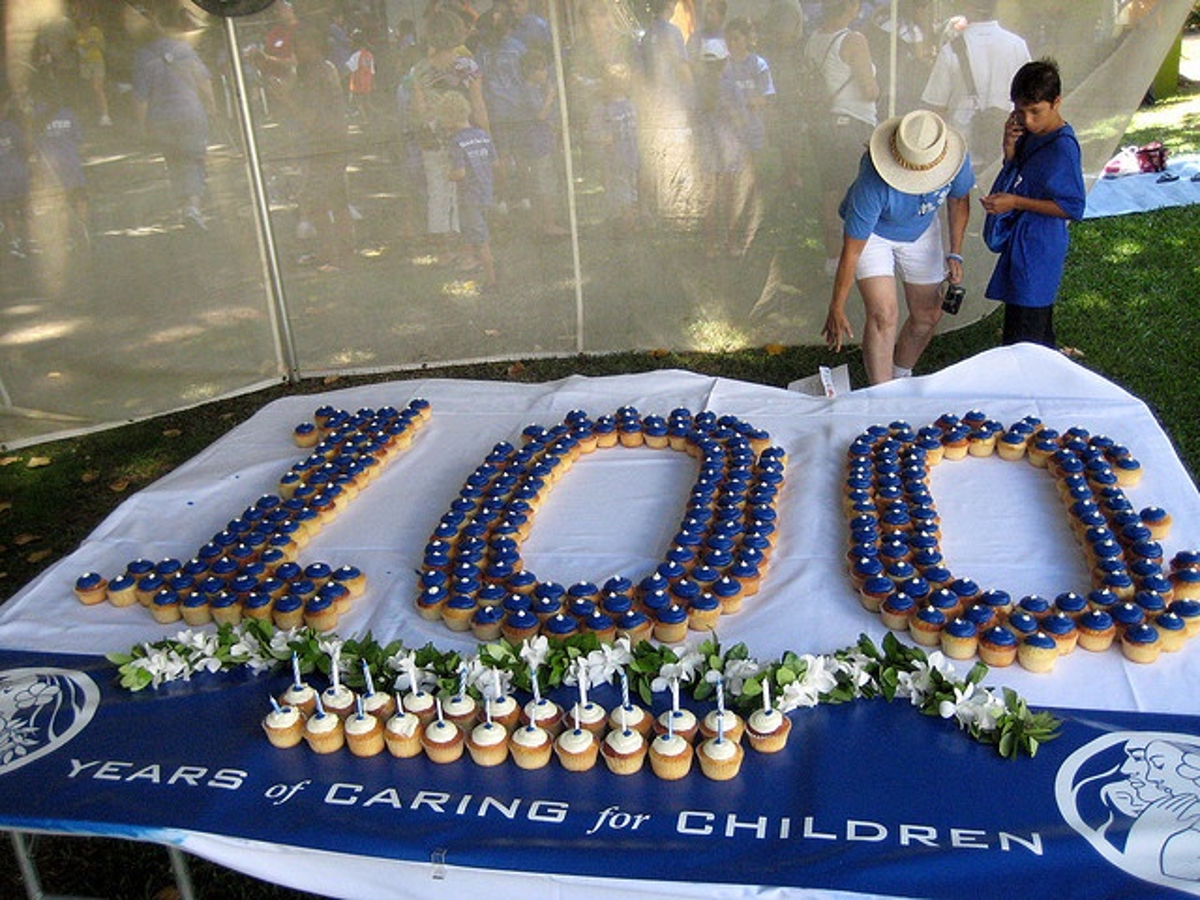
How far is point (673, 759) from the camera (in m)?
2.096
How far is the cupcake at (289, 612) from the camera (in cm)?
275.6
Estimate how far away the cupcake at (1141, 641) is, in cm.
231.4
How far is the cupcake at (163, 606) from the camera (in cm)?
281.1
